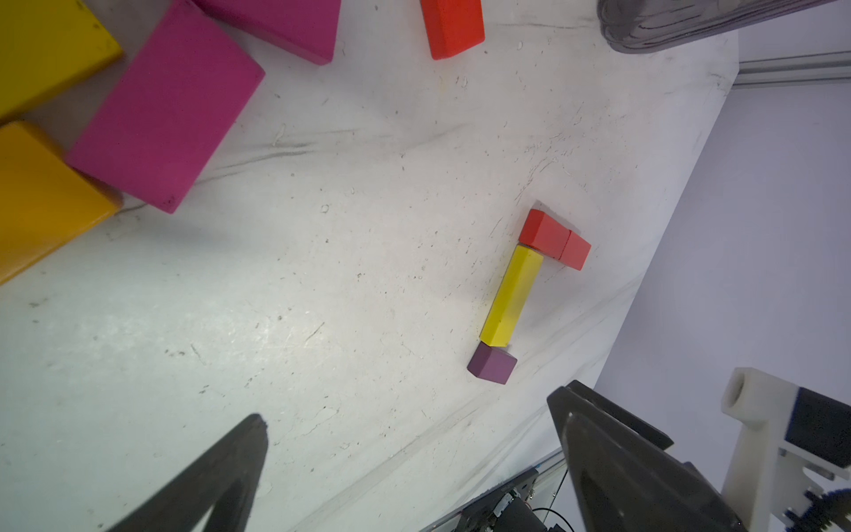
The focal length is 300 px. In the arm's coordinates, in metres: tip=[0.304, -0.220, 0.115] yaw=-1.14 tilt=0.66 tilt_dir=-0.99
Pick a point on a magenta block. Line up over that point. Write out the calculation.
Magenta block: at (152, 137)
Going straight down, the gripper lands at: (313, 305)
Error right in the image ≈ -0.048 m
Error up in the image ≈ 0.082 m
Image right, in the arm's axes = (cos(yaw), sin(yaw)) = (cos(-1.14), sin(-1.14)) = (0.418, -0.909)
Image up, in the arm's axes = (-sin(yaw), cos(yaw)) = (0.909, 0.418)
Move = error right × image right + error up × image up = -0.048 × (0.418, -0.909) + 0.082 × (0.909, 0.418) = (0.054, 0.078) m
Goal = tip + move = (0.304, -0.220) + (0.054, 0.078) = (0.358, -0.142) m
Distance to move = √(0.054² + 0.078²) = 0.095 m
Lined up to begin with (within 0.02 m)? 0.095 ≥ 0.02, so no
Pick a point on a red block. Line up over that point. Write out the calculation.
Red block: at (453, 17)
Going straight down, the gripper lands at: (313, 305)
Error right in the image ≈ 0.081 m
Error up in the image ≈ 0.133 m
Image right, in the arm's axes = (cos(yaw), sin(yaw)) = (cos(-1.14), sin(-1.14)) = (0.418, -0.909)
Image up, in the arm's axes = (-sin(yaw), cos(yaw)) = (0.909, 0.418)
Move = error right × image right + error up × image up = 0.081 × (0.418, -0.909) + 0.133 × (0.909, 0.418) = (0.155, -0.018) m
Goal = tip + move = (0.304, -0.220) + (0.155, -0.018) = (0.459, -0.238) m
Distance to move = √(0.155² + (-0.018)²) = 0.156 m
Lined up to begin with (within 0.02 m)? 0.156 ≥ 0.02, so no
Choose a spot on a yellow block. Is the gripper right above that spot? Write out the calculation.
Yellow block: at (524, 267)
Going straight down, the gripper lands at: (313, 305)
Error right in the image ≈ 0.180 m
Error up in the image ≈ -0.020 m (as if seen from straight overhead; perspective puts the point's pixel above the landing spot)
Image right, in the arm's axes = (cos(yaw), sin(yaw)) = (cos(-1.14), sin(-1.14)) = (0.418, -0.909)
Image up, in the arm's axes = (-sin(yaw), cos(yaw)) = (0.909, 0.418)
Move = error right × image right + error up × image up = 0.180 × (0.418, -0.909) + (-0.020) × (0.909, 0.418) = (0.057, -0.172) m
Goal = tip + move = (0.304, -0.220) + (0.057, -0.172) = (0.361, -0.392) m
Distance to move = √(0.057² + (-0.172)²) = 0.181 m
Lined up (within 0.02 m)? 0.181 ≥ 0.02, so no
